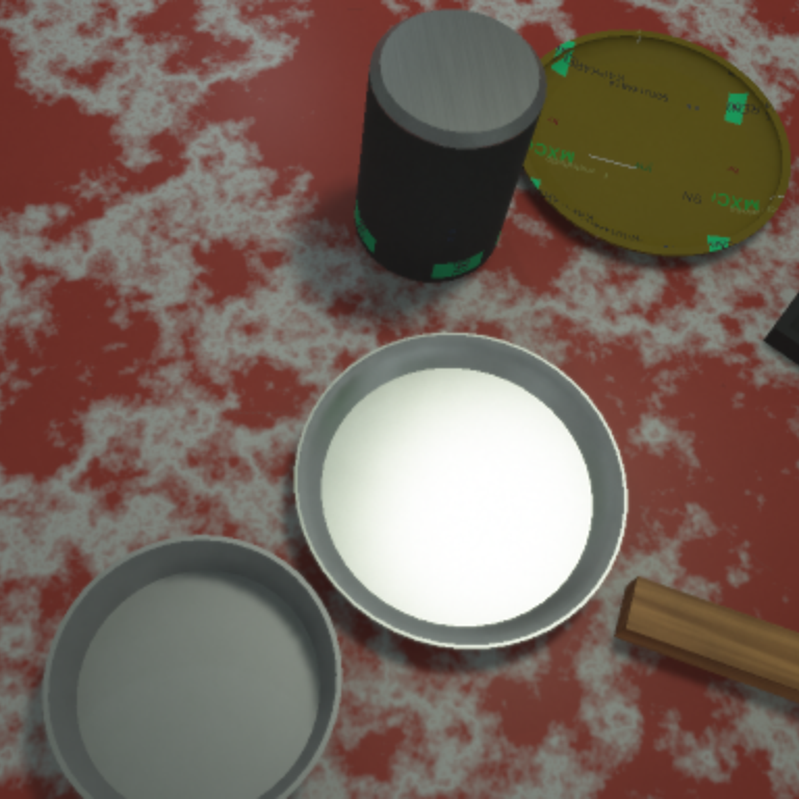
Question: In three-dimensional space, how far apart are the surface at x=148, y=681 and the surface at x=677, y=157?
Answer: ~377 millimeters

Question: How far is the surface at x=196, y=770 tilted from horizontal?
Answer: ~0 deg

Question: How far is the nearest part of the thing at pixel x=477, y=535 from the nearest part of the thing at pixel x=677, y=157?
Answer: ~82 millimeters

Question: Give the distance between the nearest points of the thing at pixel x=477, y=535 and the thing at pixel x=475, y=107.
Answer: ~35 millimeters

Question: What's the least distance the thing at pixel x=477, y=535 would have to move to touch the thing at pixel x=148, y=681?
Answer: ~12 millimeters

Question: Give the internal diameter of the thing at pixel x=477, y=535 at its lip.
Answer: ~143 millimeters

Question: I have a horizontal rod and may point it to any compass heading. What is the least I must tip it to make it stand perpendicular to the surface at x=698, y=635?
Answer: ~90 deg

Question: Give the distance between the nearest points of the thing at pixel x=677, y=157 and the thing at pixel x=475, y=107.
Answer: ~21 millimeters

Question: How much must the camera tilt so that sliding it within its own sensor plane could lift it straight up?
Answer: ~64 deg

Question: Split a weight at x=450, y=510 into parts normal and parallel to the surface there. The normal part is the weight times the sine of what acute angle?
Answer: ~90 deg

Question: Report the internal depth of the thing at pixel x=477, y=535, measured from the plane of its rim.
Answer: ~13 millimeters

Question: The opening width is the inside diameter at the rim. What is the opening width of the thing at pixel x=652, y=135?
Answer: ~142 millimeters

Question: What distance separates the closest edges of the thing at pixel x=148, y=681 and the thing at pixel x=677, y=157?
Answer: ~231 millimeters

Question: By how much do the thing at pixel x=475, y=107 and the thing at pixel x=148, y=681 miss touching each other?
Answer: ~158 millimeters

